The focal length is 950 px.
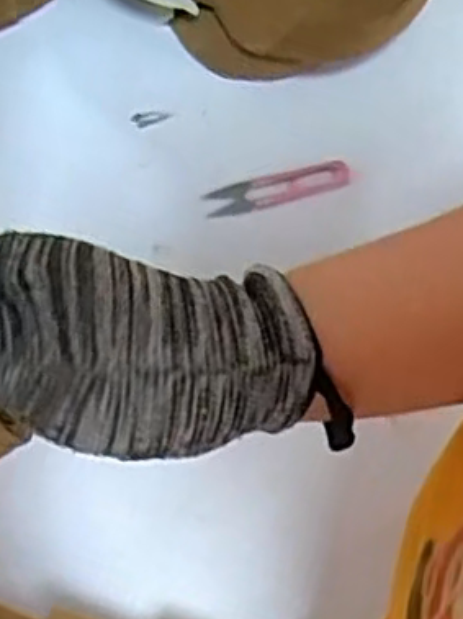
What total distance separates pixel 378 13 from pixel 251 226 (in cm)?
17.3

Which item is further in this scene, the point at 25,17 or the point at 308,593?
the point at 25,17

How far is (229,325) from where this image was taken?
28.9 centimetres

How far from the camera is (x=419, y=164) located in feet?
2.18

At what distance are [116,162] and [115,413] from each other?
425 millimetres

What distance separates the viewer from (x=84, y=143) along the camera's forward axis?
0.68m

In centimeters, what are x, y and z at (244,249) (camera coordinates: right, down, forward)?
(0.9, -4.2, 67.1)

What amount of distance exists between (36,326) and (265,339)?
0.07 m

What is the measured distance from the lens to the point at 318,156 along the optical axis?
2.178 feet

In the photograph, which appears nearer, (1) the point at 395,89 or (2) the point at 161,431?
(2) the point at 161,431

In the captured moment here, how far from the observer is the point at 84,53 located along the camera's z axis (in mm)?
710

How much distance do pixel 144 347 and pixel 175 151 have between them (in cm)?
41.9

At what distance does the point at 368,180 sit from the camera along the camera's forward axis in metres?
0.66

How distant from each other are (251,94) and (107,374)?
17.90 inches

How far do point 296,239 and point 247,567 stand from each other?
222 mm

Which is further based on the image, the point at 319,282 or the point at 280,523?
the point at 280,523

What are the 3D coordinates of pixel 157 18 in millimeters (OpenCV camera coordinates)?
(-57, -224, 716)

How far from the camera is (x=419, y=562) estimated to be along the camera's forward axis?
0.37 m

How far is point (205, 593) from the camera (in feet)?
1.89

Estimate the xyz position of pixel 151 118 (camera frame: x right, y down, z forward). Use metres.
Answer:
(-0.059, -0.139, 0.687)

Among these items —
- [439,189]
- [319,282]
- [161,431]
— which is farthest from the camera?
[439,189]

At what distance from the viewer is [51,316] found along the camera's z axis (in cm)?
26.9

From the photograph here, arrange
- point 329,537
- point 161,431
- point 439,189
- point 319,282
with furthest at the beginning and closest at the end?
point 439,189, point 329,537, point 319,282, point 161,431
